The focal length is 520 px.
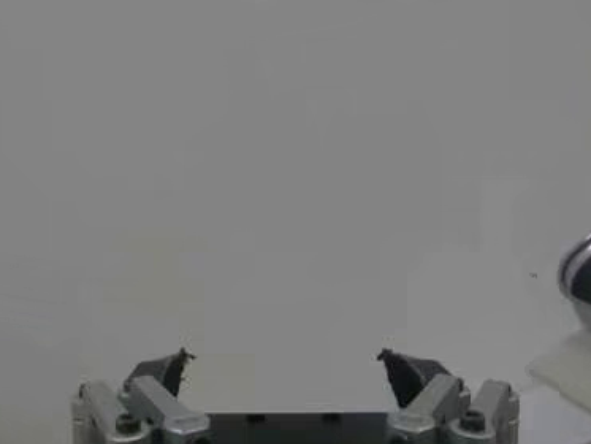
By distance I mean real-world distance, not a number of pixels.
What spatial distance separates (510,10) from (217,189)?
0.393 metres

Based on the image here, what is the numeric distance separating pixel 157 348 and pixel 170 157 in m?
0.228

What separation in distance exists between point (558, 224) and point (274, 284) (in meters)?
0.346

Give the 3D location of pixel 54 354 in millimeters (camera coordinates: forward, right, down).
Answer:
(606, -293, 160)

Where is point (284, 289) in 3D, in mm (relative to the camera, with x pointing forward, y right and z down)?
(623, -14, 81)

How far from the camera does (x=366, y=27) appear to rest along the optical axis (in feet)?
2.006

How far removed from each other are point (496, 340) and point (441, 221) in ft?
0.531

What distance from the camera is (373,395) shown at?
640 mm

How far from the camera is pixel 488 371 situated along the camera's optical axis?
0.647 m

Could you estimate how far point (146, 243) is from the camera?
0.606 m

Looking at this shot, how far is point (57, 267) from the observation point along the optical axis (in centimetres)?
59.9

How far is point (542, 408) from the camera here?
60.0cm

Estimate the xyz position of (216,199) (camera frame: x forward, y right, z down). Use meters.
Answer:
(0.610, -0.094, -0.027)

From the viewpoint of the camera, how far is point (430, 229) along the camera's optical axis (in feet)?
2.072

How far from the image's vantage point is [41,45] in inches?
23.01

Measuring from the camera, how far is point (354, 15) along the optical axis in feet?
2.000

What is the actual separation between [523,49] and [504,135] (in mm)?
99

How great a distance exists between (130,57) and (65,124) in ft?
0.353
